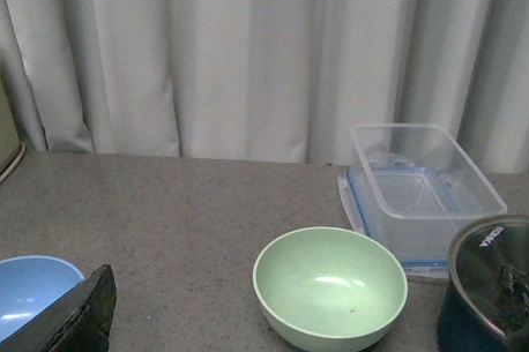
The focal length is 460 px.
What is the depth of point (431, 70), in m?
0.623
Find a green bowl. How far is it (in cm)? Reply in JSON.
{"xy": [330, 287], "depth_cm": 44.8}
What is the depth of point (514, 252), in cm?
38.0
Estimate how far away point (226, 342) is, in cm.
40.7
